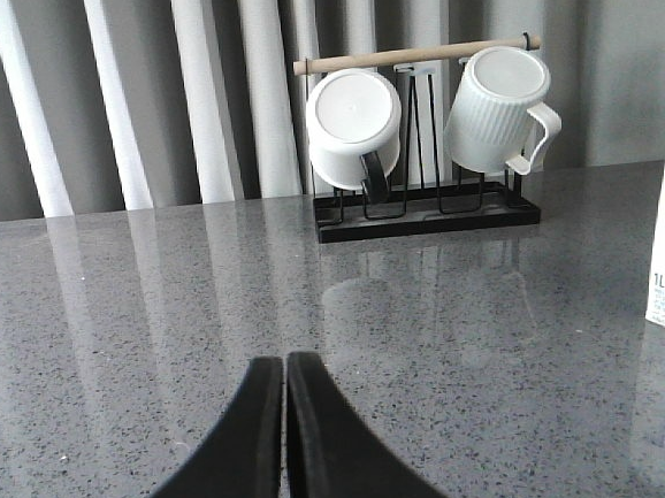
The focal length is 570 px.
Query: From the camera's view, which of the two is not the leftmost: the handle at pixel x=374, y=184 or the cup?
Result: the cup
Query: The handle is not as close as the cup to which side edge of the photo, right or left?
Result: right
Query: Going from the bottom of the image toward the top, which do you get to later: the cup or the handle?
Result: the cup
